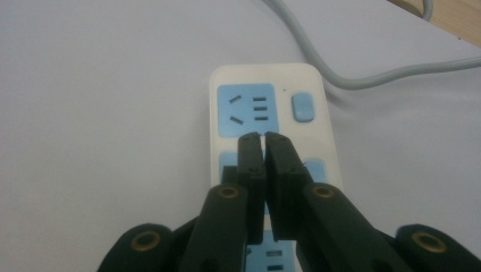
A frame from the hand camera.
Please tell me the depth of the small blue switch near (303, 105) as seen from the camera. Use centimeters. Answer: 14.8 cm.
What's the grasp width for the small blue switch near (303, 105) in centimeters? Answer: 1.2 cm.
